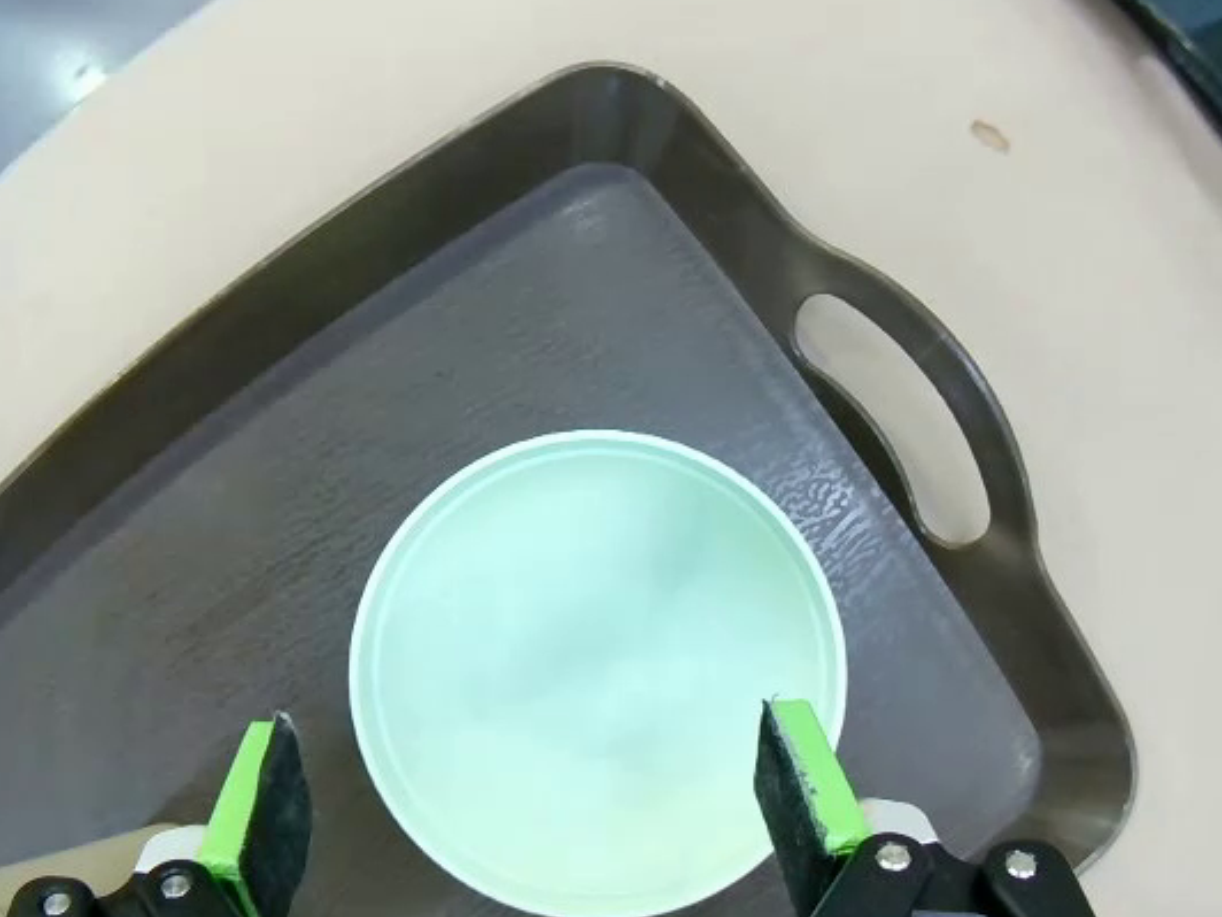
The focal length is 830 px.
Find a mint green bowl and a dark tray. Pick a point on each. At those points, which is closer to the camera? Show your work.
Mint green bowl: pixel (584, 617), depth ~ 22.7 cm
Dark tray: pixel (577, 265), depth ~ 25.1 cm
Depths: 22.7 < 25.1
Closer to the camera: mint green bowl
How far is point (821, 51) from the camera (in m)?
0.261
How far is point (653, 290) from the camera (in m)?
0.249
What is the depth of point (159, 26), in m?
0.280
